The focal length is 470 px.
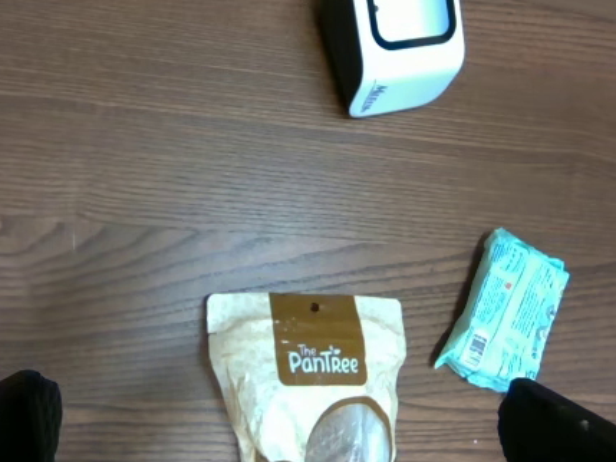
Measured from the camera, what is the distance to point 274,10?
1.284 feet

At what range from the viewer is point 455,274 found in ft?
1.302

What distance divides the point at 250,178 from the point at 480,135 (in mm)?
216

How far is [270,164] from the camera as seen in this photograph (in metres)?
0.365

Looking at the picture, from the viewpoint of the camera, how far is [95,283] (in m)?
0.310

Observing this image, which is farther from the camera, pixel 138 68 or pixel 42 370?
pixel 138 68

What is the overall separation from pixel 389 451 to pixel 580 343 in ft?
0.675

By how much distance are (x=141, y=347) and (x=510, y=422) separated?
270 mm

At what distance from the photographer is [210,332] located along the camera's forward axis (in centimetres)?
30.9

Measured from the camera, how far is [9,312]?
0.291m

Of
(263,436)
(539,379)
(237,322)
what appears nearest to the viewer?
(263,436)

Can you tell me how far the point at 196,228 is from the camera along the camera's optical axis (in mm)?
338

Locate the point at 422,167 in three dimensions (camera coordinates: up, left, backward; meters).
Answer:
(0.055, -0.097, -0.406)

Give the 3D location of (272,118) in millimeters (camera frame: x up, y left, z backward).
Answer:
(90, 29, -373)

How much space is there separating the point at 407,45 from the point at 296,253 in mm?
171

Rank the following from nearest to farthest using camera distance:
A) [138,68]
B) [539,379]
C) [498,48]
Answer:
[138,68] < [539,379] < [498,48]

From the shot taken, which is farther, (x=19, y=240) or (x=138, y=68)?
(x=138, y=68)

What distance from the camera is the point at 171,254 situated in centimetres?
33.0

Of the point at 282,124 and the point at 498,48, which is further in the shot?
the point at 498,48

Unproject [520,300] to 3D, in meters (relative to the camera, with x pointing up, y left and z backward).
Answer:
(-0.055, -0.167, -0.378)

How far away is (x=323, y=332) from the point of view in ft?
1.076

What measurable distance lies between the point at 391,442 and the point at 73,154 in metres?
0.311

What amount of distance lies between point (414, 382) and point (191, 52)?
31.2 cm
